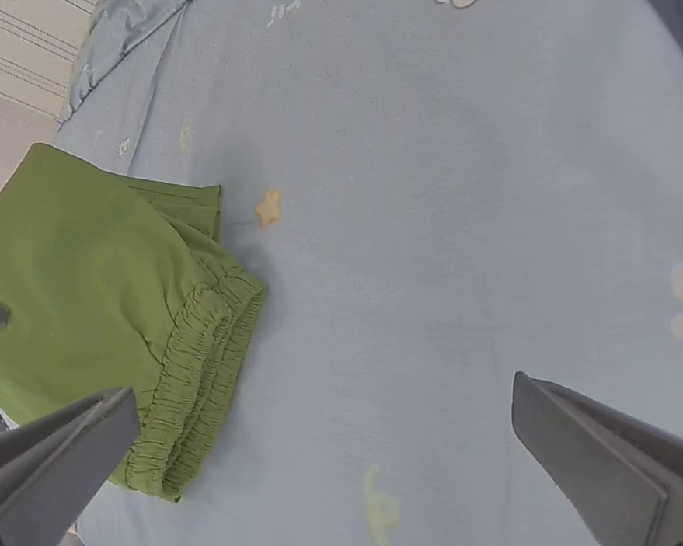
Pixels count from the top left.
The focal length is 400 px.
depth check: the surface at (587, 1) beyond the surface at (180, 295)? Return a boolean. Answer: False
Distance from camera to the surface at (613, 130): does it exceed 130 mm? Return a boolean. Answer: True
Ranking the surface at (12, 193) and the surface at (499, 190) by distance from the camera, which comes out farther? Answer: surface at (12, 193)
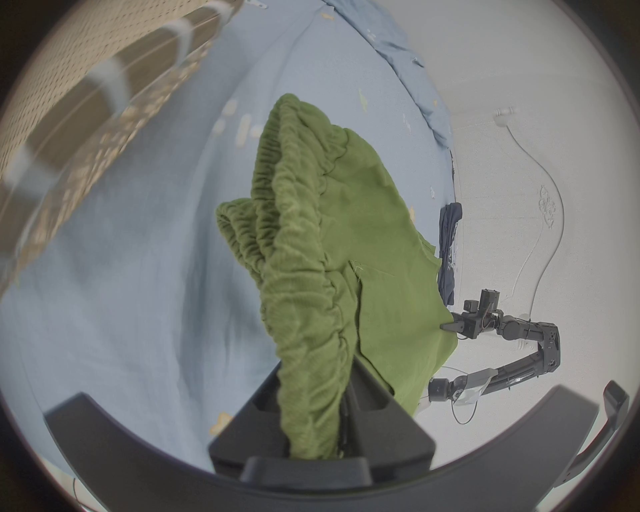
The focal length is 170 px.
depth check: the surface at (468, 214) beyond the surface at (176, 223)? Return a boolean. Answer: True
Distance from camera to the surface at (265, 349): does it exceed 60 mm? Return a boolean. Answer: True
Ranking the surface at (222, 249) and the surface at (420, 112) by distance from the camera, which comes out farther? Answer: surface at (420, 112)
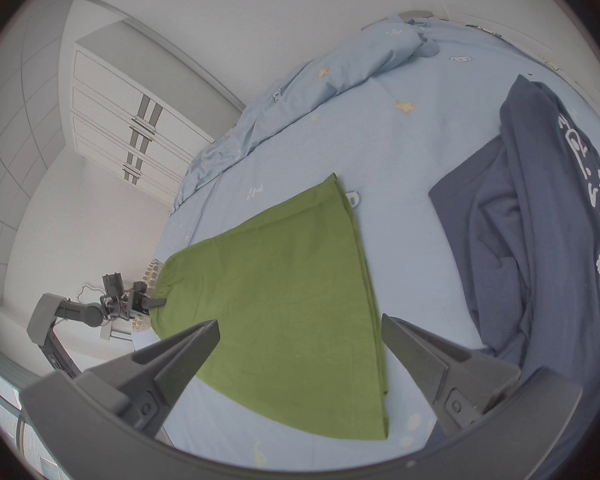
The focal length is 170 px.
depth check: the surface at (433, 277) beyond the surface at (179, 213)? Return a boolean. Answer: False
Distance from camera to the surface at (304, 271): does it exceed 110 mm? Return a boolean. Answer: True
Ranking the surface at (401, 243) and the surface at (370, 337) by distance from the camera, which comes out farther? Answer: surface at (401, 243)
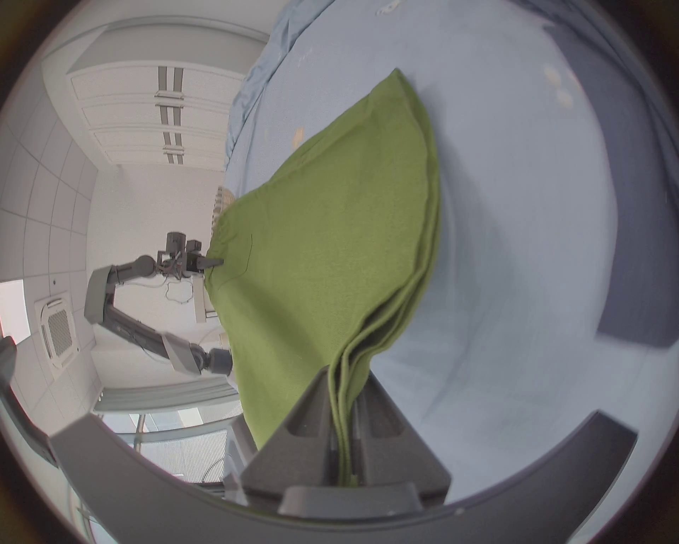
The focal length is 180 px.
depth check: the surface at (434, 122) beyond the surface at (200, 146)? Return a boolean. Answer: False
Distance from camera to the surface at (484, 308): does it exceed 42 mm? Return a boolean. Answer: True
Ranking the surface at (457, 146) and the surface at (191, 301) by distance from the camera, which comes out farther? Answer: surface at (191, 301)
